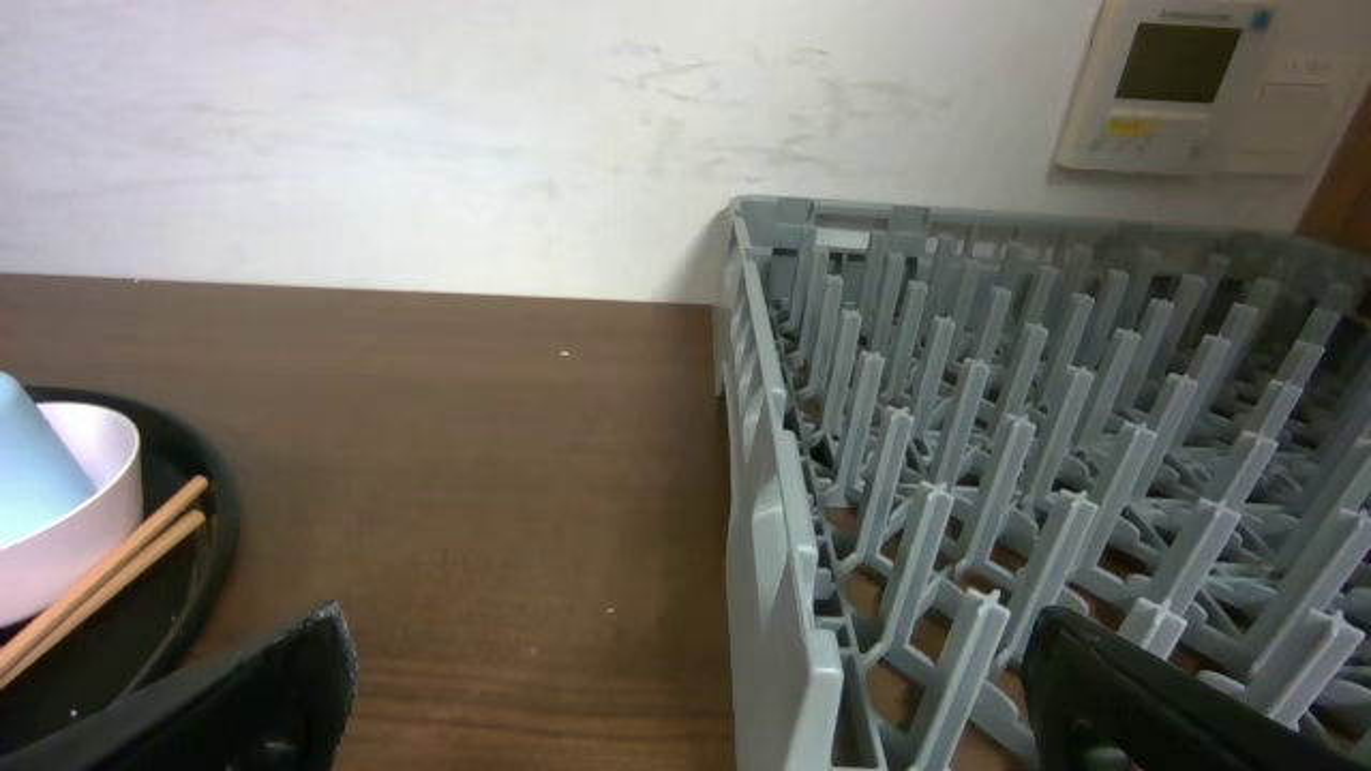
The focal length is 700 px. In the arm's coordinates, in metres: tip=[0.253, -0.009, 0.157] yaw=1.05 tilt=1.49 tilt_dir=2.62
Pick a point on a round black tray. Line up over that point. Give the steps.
Round black tray: at (131, 641)
Where the gripper would land: below the picture
Offset right in the picture ≈ -0.218 m
Offset up in the picture ≈ 0.126 m
Picture right, in the arm's axes = (cos(yaw), sin(yaw)) = (cos(1.05), sin(1.05)) = (0.498, 0.867)
Picture up, in the arm's axes = (-sin(yaw), cos(yaw)) = (-0.867, 0.498)
Move = offset right · picture right + offset up · picture up = -0.218 · (0.498, 0.867) + 0.126 · (-0.867, 0.498) = (-0.218, -0.126) m
Goal = tip + move = (0.253, -0.009) + (-0.218, -0.126) = (0.035, -0.135) m
Length of the move = √((-0.218)² + (-0.126)²) = 0.252 m
Lined up before the move (within 0.02 m)? 0.252 ≥ 0.02, so no
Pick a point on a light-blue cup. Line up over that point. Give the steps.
Light-blue cup: at (46, 482)
Where the gripper would land: below the picture
Offset right in the picture ≈ -0.265 m
Offset up in the picture ≈ 0.166 m
Picture right, in the arm's axes = (cos(yaw), sin(yaw)) = (cos(1.05), sin(1.05)) = (0.498, 0.867)
Picture up, in the arm's axes = (-sin(yaw), cos(yaw)) = (-0.867, 0.498)
Move = offset right · picture right + offset up · picture up = -0.265 · (0.498, 0.867) + 0.166 · (-0.867, 0.498) = (-0.276, -0.147) m
Goal = tip + move = (0.253, -0.009) + (-0.276, -0.147) = (-0.023, -0.156) m
Length of the move = √((-0.276)² + (-0.147)²) = 0.313 m
Lined up before the move (within 0.02 m)? 0.313 ≥ 0.02, so no
